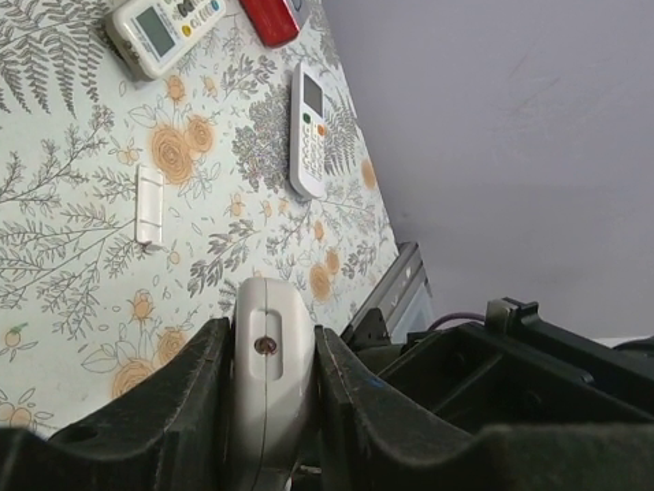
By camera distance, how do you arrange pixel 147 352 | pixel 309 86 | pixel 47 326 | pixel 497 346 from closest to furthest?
pixel 497 346 < pixel 47 326 < pixel 147 352 < pixel 309 86

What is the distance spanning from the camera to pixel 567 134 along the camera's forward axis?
68.0 cm

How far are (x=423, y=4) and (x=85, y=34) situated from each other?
0.47 meters

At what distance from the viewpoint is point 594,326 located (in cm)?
75.5

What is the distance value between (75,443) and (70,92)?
306 mm

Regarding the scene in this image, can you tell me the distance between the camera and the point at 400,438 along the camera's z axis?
0.238 feet

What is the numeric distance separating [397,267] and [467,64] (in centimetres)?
27.1

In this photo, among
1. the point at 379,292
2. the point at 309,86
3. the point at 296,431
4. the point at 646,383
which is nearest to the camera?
the point at 296,431

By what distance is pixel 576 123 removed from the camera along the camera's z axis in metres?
0.67

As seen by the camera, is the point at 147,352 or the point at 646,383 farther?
the point at 147,352

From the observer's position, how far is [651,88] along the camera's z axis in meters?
0.63

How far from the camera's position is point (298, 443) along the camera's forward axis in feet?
0.36

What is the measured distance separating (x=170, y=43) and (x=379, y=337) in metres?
0.41

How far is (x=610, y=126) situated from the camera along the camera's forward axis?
0.66 metres

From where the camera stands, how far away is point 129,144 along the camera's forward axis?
0.35 m

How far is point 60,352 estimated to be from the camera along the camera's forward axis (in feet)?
0.92

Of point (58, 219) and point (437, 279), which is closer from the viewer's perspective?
point (58, 219)

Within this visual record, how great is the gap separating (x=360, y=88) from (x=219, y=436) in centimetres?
69.2

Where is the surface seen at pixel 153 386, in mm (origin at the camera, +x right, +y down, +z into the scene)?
(-31, 26, 94)

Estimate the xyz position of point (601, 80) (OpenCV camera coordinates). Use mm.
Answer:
(310, -187, 645)

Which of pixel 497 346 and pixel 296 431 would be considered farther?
pixel 497 346

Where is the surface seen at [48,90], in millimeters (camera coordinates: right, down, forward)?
(-164, -91, 305)

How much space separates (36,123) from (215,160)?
0.523 ft
